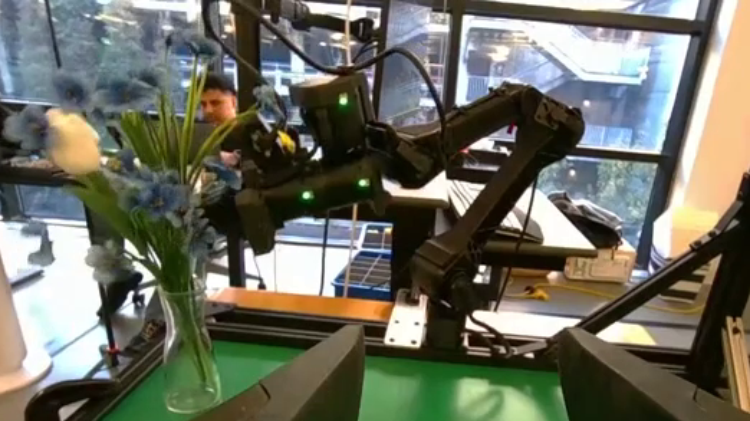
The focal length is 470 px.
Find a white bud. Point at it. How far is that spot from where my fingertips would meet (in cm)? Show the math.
Where the fingertips would meet: pixel (466, 344), depth ≈ 11.0 cm
White bud: pixel (69, 140), depth ≈ 34.0 cm
Ahead = object depth − fingertip depth = 34.0 − 11.0 = 23.0 cm
Right of the fingertips ≈ -27.1 cm
Down from the fingertips ≈ -11.0 cm
Distance = √(ahead² + right² + down²) = √(23.0² + (-27.1)² + (-11.0)²) = 37.2 cm
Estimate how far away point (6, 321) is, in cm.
179.2
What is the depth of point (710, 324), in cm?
61.2
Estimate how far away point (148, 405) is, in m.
0.508
